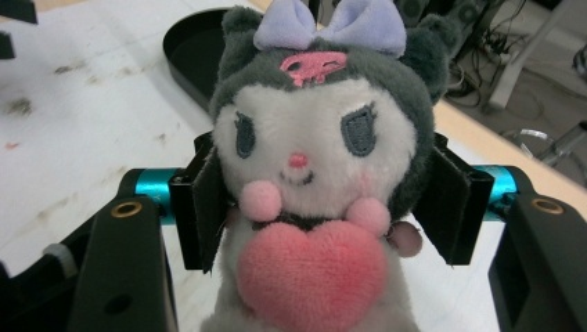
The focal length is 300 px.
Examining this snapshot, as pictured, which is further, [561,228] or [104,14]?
[104,14]

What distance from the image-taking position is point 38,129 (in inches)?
11.85

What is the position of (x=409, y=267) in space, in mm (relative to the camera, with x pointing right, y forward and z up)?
(97, 250, -85)

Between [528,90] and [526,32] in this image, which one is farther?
[526,32]

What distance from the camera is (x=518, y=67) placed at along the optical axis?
1.523 meters

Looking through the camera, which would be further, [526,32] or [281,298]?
[526,32]

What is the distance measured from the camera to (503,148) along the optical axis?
1.155ft

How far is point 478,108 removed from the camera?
1383mm

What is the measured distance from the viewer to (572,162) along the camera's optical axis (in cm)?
119.3

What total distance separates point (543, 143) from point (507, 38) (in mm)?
783

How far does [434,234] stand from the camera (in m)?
0.092

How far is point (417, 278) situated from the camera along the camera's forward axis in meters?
0.245

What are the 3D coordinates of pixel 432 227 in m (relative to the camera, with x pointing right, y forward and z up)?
(0.043, 0.092, -0.019)

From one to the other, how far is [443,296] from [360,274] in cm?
21.9

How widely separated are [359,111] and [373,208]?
0.082ft

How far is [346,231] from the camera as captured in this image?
0.230 ft

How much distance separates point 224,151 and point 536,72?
205.9 cm

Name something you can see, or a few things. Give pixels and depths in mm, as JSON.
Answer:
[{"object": "grey-white plush toy", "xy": [314, 166], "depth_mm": 77}]
